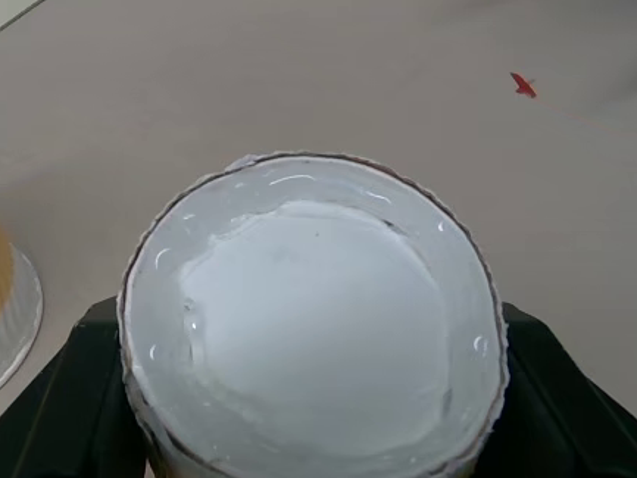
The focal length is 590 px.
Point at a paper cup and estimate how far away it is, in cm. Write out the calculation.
Location: (312, 324)
Endpoints: (125, 385), (505, 385)
Size in pixels = 505 - 125 = 380 px
Real size ~ 4.3 cm
Depth = focal length * real size / size in pixels = 590 * 4.3 / 380 = 6.7 cm
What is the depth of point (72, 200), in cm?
19.2
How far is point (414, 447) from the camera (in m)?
0.062
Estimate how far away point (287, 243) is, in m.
0.076
